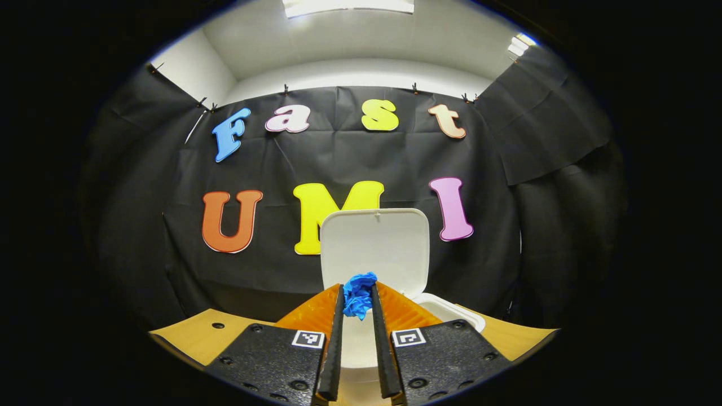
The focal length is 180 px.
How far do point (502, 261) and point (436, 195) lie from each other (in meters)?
0.464

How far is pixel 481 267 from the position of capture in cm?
59.9

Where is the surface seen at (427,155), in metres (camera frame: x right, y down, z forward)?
(0.312, -0.270, 0.745)

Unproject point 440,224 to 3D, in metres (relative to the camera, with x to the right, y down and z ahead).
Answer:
(0.314, 0.074, 0.636)

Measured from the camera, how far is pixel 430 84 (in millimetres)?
924

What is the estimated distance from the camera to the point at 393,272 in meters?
0.261

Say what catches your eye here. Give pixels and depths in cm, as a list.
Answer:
- crumpled paper (360,293): 13.4 cm
- open bin (445,311): 20.8 cm

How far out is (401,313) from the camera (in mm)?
89

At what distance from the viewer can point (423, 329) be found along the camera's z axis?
0.064m

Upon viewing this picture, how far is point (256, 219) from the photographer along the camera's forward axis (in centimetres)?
58.0

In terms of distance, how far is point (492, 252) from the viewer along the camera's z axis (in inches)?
23.55

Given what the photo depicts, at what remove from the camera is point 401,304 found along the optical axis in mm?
101

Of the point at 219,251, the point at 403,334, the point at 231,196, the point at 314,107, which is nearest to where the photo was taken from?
the point at 403,334

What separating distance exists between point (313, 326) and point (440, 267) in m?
0.711

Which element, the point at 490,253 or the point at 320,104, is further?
the point at 320,104

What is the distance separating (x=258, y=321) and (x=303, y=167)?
711 millimetres

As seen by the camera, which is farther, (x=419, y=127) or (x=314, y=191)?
(x=419, y=127)

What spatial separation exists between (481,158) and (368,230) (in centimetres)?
79.8
